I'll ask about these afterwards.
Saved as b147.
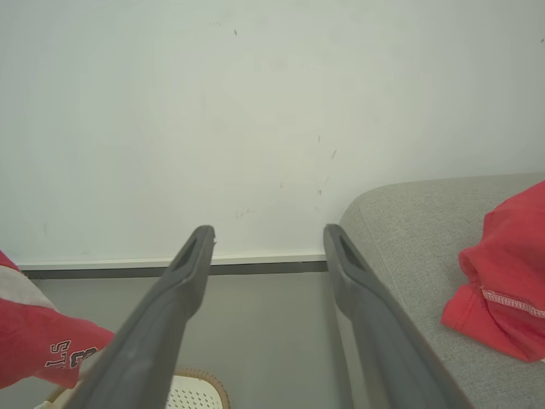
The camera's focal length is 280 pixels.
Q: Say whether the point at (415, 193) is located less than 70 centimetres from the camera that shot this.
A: yep
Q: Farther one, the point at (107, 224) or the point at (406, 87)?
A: The point at (107, 224), I'd say.
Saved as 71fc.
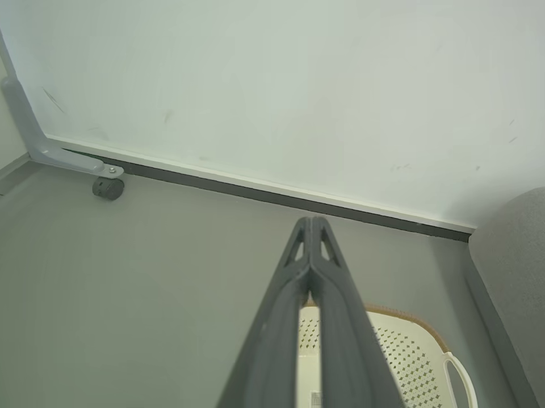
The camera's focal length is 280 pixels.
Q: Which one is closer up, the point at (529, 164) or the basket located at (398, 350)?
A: The basket located at (398, 350), by the look of it.
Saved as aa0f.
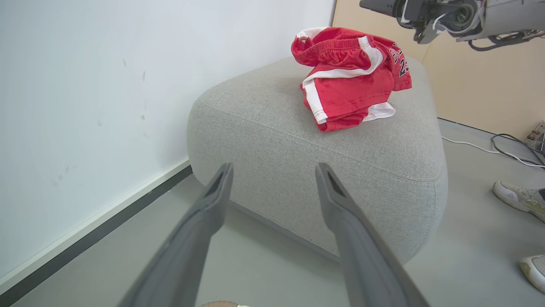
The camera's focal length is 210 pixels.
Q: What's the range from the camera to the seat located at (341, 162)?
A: Roughly 34.6 centimetres from the viewpoint.
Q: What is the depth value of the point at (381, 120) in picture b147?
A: About 56.6 centimetres from the camera.
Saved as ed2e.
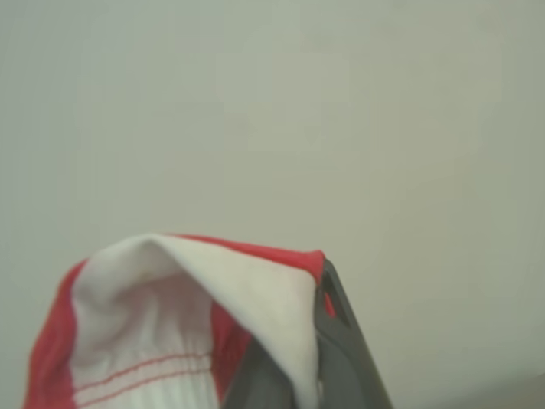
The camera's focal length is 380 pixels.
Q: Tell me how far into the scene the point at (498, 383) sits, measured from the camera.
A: I'd estimate 71.6 centimetres.
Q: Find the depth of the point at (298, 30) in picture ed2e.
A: Looks like 52.6 centimetres.
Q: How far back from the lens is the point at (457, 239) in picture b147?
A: Around 31.4 centimetres.
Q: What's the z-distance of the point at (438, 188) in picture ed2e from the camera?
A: I'd estimate 62.4 centimetres.
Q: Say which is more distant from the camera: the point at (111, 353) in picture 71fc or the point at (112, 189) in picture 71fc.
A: The farther one is the point at (112, 189) in picture 71fc.
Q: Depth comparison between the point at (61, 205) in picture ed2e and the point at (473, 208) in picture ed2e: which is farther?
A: The point at (473, 208) in picture ed2e is farther.
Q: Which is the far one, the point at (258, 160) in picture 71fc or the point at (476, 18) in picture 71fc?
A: The farther one is the point at (258, 160) in picture 71fc.
